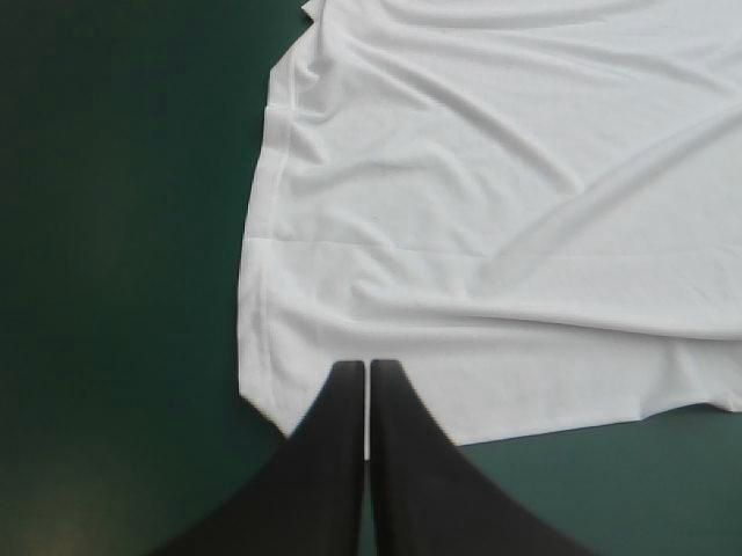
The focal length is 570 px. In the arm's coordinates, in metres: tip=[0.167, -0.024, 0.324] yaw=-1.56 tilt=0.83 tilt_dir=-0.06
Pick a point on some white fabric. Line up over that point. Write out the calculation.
White fabric: pixel (495, 202)
Spot straight below the gripper: (343, 490)
Error right in the image ≈ 0.117 m
Error up in the image ≈ 0.199 m
Image right, in the arm's axes = (cos(yaw), sin(yaw)) = (cos(-1.56), sin(-1.56)) = (0.011, -1.000)
Image up, in the arm's axes = (-sin(yaw), cos(yaw)) = (1.000, 0.011)
Move = error right · image right + error up · image up = 0.117 · (0.011, -1.000) + 0.199 · (1.000, 0.011) = (0.200, -0.115) m
Target = tip + move = (0.167, -0.024) + (0.200, -0.115) = (0.367, -0.139) m
Distance to move = √(0.200² + (-0.115)²) = 0.231 m
Lined up before moving (within 0.02 m)? 0.231 ≥ 0.02, so no
